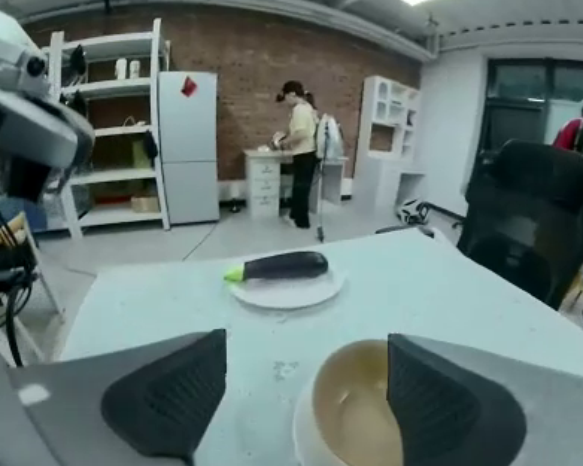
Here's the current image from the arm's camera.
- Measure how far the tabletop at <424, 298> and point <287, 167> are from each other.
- 2.75 m
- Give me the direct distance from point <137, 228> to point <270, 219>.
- 1.44 m
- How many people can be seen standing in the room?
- There is one person standing in the room.
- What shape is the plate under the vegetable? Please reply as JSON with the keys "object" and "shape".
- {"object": "plate", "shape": "round"}
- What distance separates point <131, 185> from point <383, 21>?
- 4.02 m
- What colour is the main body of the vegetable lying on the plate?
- It is a very dark purple, almost black.
